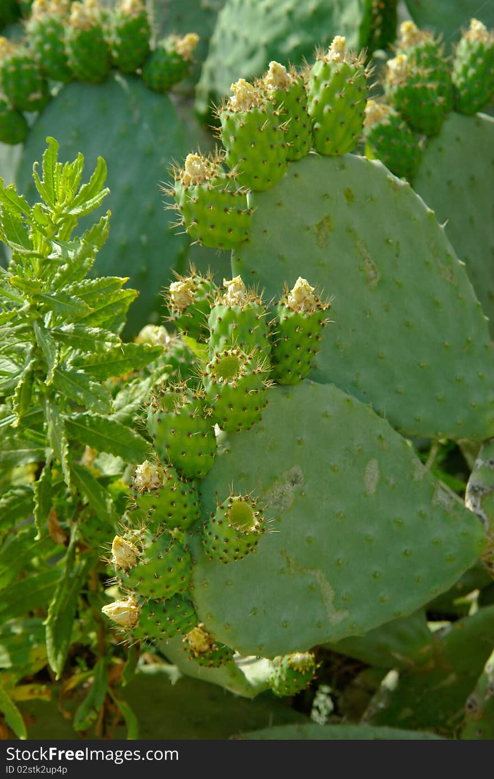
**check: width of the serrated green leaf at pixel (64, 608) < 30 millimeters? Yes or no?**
Yes.

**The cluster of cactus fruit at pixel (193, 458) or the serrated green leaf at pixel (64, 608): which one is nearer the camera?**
Pretty sure it's the cluster of cactus fruit.

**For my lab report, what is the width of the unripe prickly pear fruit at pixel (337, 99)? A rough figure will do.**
Something like 4 centimeters.

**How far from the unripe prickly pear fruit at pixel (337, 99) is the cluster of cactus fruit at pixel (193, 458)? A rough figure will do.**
Roughly 25 centimeters in a straight line.

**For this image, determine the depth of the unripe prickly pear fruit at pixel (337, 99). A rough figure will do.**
Its depth is about 78 centimeters.

